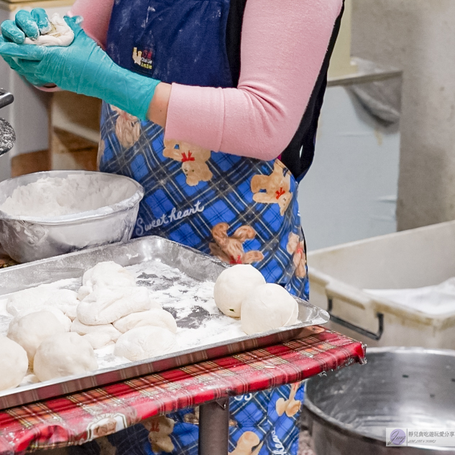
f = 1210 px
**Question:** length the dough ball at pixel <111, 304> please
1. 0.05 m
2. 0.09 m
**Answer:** 2

